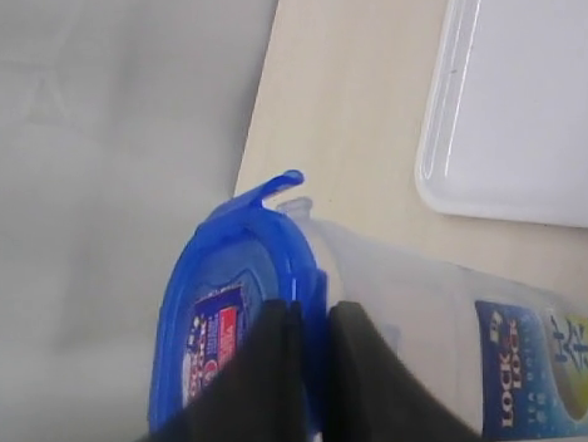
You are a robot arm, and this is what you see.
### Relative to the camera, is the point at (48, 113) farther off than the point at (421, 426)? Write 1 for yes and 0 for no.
1

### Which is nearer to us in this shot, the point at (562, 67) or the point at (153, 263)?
The point at (562, 67)

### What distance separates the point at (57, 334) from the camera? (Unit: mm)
538 mm

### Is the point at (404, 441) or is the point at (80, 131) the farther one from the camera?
The point at (80, 131)

